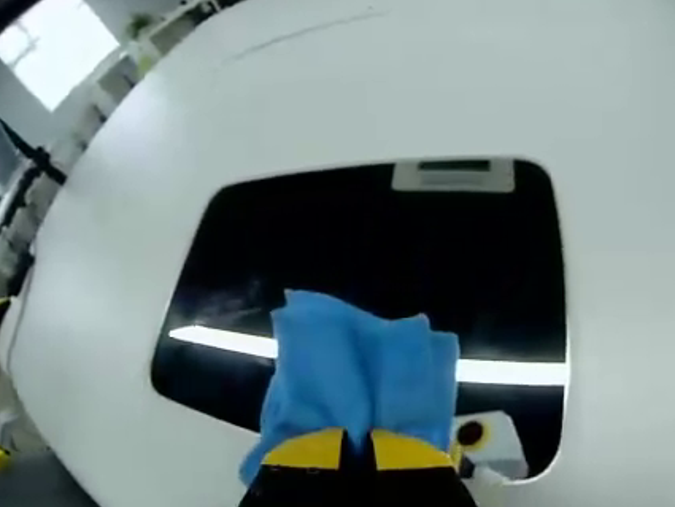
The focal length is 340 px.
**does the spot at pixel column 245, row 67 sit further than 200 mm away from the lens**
Yep.

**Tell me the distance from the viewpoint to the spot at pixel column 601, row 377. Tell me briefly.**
Its depth is about 101 mm.

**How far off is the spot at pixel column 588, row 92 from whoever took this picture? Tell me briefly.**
The depth is 175 mm.

